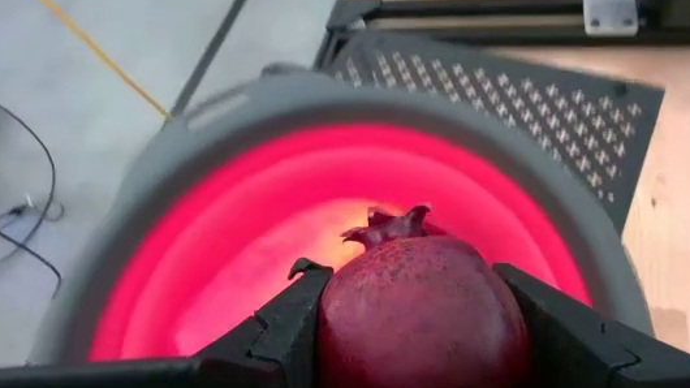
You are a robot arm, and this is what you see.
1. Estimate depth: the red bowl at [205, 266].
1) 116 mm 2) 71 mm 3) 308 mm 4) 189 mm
4) 189 mm
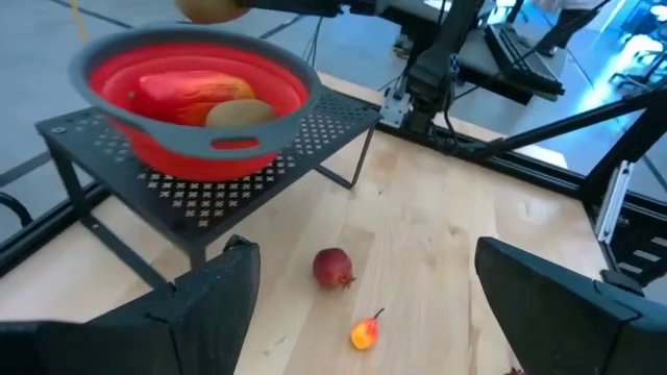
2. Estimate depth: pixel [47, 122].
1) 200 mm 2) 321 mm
2) 321 mm
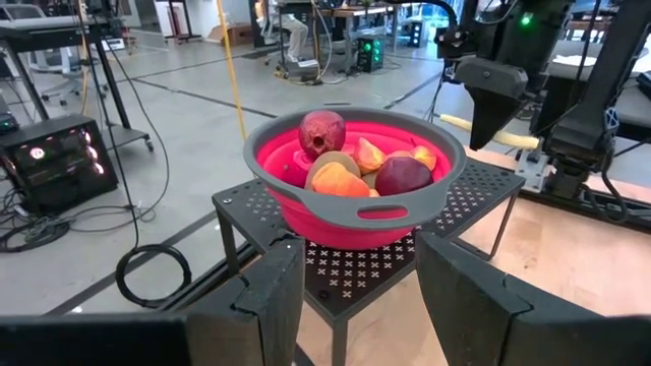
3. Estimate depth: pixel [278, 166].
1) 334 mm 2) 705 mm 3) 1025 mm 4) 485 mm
1) 334 mm
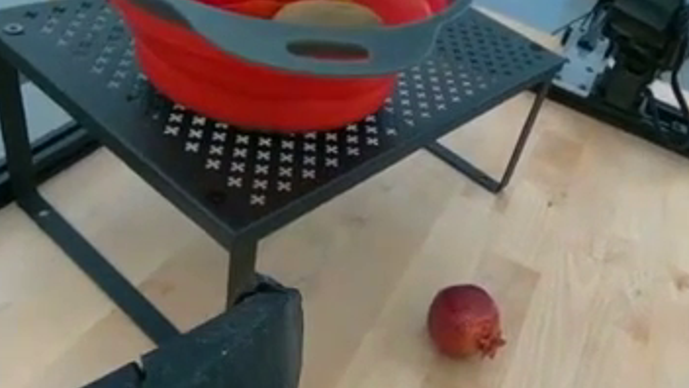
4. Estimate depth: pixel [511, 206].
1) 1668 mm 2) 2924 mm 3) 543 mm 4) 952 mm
3) 543 mm
